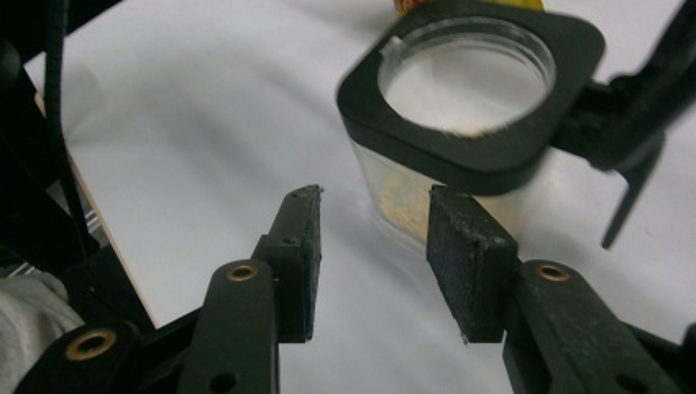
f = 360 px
closest to cam between the spot at (637, 123) and the spot at (322, 99)? Answer in a sentence. -> The spot at (637, 123) is in front.
is the spot at (192, 73) nearer to camera compared to the spot at (220, 304) -> no
Which is further off, the spot at (411, 279) or the spot at (467, 243)? Tell me briefly. -> The spot at (411, 279).
